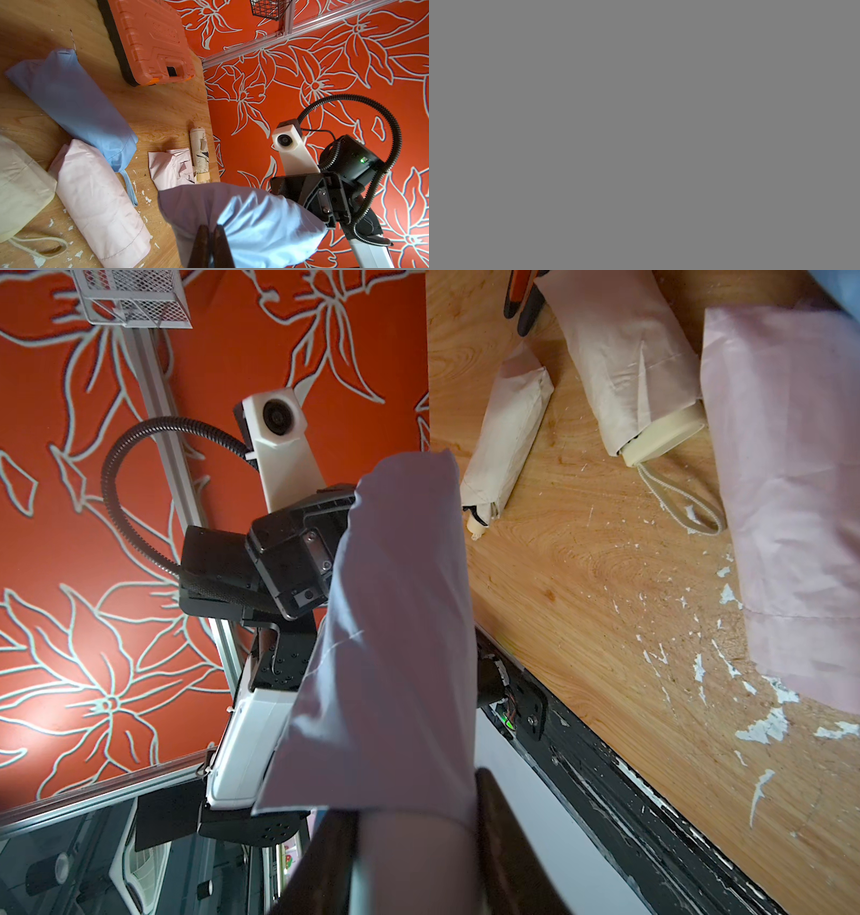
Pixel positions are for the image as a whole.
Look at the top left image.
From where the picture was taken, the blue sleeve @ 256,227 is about 10 cm away.
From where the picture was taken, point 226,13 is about 62 cm away.
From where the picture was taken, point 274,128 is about 78 cm away.
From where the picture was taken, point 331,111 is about 71 cm away.
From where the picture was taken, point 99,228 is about 22 cm away.
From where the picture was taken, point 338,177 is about 26 cm away.
